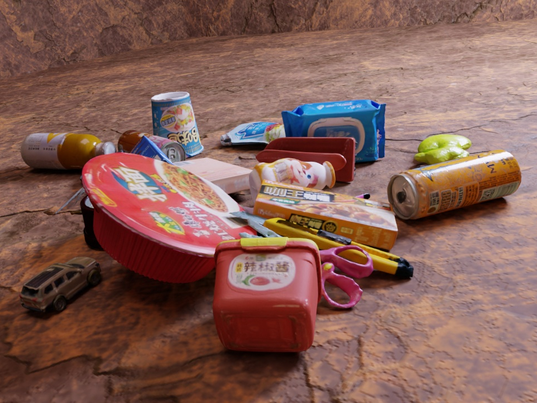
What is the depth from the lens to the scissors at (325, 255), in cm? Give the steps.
Edges: (245, 212), (348, 308)
Physical span across the line of sight ≈ 13.6 cm
Apparent span = sqrt((348 - 245)^2 + (308 - 212)^2) = 141 px
Focal length ≈ 510 px
Depth = focal length * physical span / apparent span = 510 * 13.6 / 141 = 49.2 cm
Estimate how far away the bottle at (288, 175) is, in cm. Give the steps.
Edges: (249, 183), (333, 168)
Physical span across the line of sight ≈ 11.3 cm
Apparent span = sqrt((333 - 249)^2 + (183 - 168)^2) = 85 px
Depth = focal length * physical span / apparent span = 510 * 11.3 / 85 = 67.8 cm
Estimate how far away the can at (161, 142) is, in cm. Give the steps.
Edges: (118, 139), (185, 152)
Physical span across the line of sight ≈ 11.9 cm
Apparent span = sqrt((185 - 118)^2 + (152 - 139)^2) = 68 px
Depth = focal length * physical span / apparent span = 510 * 11.9 / 68 = 89.2 cm
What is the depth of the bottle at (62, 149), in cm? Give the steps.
Edges: (20, 150), (116, 150)
Physical span across the line of sight ≈ 17.7 cm
Apparent span = 116 - 20 = 96 px
Depth = focal length * physical span / apparent span = 510 * 17.7 / 96 = 94.0 cm
